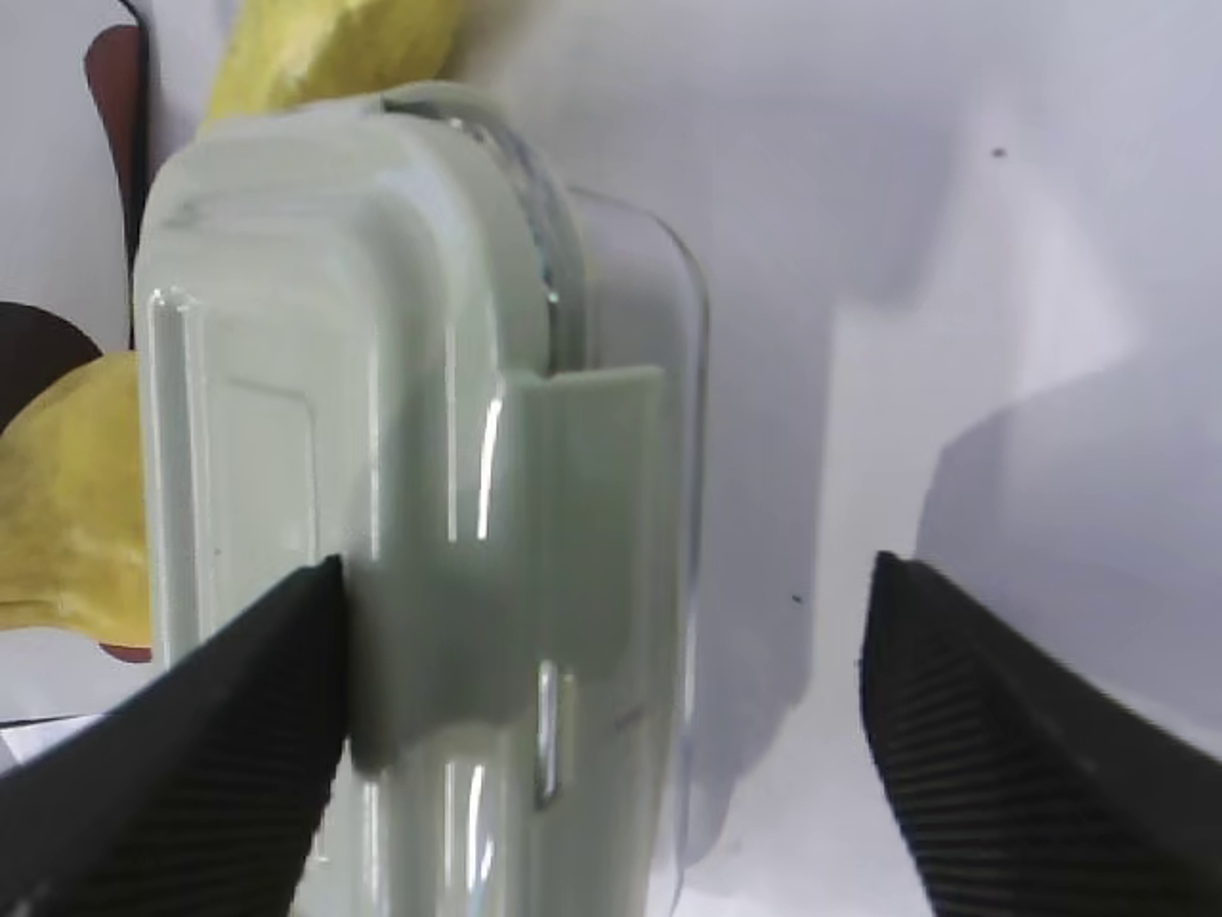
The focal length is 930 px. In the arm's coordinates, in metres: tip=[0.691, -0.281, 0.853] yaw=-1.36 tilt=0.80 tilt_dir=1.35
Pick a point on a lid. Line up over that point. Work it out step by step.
Lid: pixel (382, 478)
Spot straight below the gripper: (606, 620)
Offset right in the image ≈ -0.009 m
Offset up in the image ≈ 0.021 m
Image right, in the arm's axes = (cos(yaw), sin(yaw)) = (cos(-1.36), sin(-1.36)) = (0.209, -0.978)
Image up, in the arm's axes = (-sin(yaw), cos(yaw)) = (0.978, 0.209)
Move = offset right × image right + offset up × image up = -0.009 × (0.209, -0.978) + 0.021 × (0.978, 0.209) = (0.019, 0.013) m
Target = tip + move = (0.691, -0.281) + (0.019, 0.013) = (0.710, -0.268) m
Length of the move = √(0.019² + 0.013²) = 0.023 m
Already lined up (within 0.02 m)? 0.023 ≥ 0.02, so no
